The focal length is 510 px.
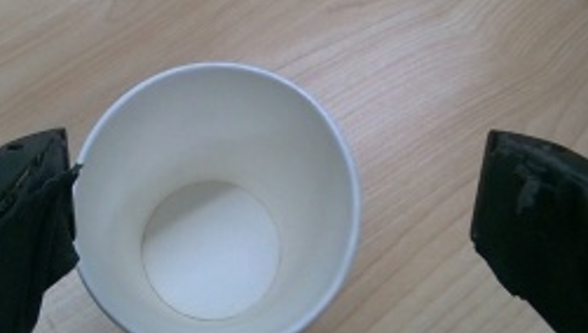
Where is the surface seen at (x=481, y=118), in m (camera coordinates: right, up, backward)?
(0.080, 0.021, -0.235)

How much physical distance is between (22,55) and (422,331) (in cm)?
20.1

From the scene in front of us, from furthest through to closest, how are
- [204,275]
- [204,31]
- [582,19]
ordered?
1. [582,19]
2. [204,31]
3. [204,275]

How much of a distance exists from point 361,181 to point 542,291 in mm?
129

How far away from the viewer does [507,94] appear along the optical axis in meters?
0.240

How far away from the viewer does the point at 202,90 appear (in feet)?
0.458

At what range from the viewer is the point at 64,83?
209 mm

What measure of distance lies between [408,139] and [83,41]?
15.0 cm

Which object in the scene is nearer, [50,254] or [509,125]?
[50,254]

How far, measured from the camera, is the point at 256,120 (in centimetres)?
15.4

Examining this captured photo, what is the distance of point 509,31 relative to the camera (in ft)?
0.828

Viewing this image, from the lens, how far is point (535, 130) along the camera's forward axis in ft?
0.776

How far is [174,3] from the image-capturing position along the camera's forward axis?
0.756 ft

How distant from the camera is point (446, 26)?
248 mm

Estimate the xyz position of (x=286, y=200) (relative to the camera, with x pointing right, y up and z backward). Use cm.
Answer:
(-0.3, -1.2, -18.2)

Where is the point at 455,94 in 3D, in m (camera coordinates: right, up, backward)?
(0.070, 0.032, -0.237)

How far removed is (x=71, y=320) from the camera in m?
0.180

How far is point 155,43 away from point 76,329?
4.91 inches

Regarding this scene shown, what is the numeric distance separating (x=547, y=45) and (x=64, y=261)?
24.0 centimetres

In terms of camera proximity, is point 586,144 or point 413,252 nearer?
point 413,252

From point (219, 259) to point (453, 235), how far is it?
0.094 metres

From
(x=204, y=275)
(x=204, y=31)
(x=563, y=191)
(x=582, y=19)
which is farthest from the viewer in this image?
(x=582, y=19)

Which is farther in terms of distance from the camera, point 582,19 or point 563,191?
point 582,19
